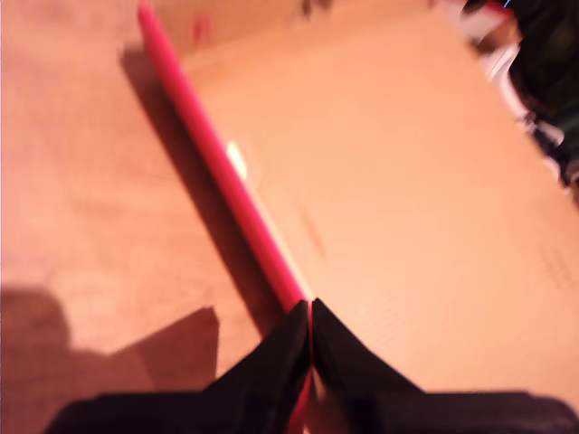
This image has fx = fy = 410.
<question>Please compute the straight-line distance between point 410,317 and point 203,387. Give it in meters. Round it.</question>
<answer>approximately 0.13 meters</answer>
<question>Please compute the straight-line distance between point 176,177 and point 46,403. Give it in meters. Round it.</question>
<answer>approximately 0.12 meters</answer>
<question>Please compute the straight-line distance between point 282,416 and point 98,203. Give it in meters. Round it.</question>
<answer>approximately 0.15 meters</answer>
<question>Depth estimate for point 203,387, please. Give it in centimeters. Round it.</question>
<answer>approximately 19 centimeters</answer>
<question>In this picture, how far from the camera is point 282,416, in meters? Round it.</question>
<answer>approximately 0.08 meters</answer>
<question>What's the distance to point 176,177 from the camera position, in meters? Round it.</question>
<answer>approximately 0.23 meters</answer>
